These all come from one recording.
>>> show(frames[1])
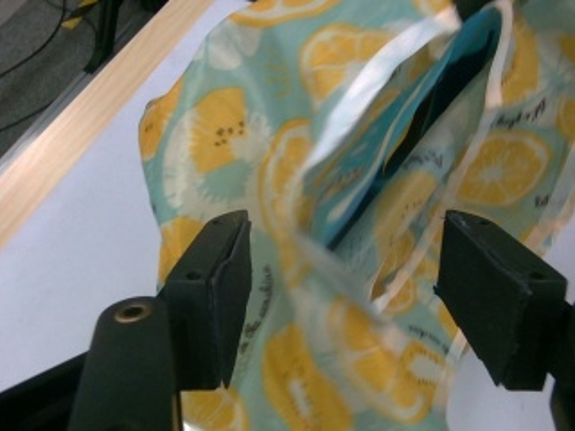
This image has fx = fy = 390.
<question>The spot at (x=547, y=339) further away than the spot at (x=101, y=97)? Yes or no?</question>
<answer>no</answer>
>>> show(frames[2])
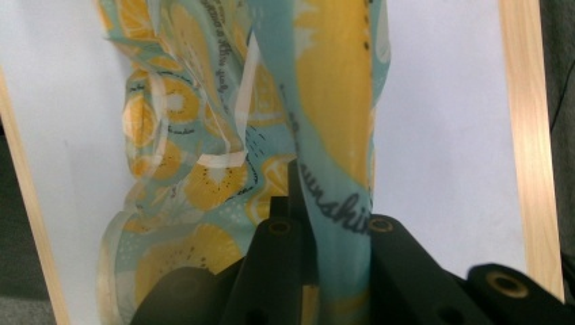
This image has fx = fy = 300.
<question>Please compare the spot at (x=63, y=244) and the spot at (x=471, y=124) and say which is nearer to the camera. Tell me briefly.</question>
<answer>That's the spot at (x=63, y=244).</answer>
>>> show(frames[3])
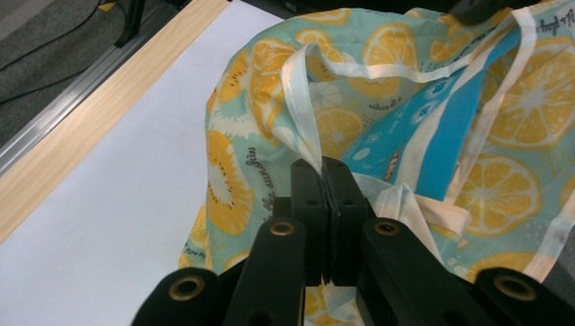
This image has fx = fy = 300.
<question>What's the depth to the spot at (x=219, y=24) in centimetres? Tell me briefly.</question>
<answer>That's 44.6 cm.</answer>
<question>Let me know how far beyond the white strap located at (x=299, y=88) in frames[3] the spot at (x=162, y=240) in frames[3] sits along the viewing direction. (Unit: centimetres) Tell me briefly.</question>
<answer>Roughly 21.3 cm.</answer>
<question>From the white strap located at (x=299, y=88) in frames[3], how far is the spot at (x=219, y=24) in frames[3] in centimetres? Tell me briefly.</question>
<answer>Approximately 41.0 cm.</answer>
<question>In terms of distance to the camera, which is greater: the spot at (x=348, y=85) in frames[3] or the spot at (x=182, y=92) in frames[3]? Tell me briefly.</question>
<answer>The more distant is the spot at (x=182, y=92) in frames[3].</answer>
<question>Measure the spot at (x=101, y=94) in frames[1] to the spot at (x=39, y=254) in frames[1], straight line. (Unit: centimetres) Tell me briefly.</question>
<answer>Around 19.4 cm.</answer>
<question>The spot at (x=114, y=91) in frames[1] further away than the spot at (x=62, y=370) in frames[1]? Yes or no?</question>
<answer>yes</answer>
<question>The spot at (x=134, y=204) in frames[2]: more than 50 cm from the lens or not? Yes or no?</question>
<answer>no</answer>
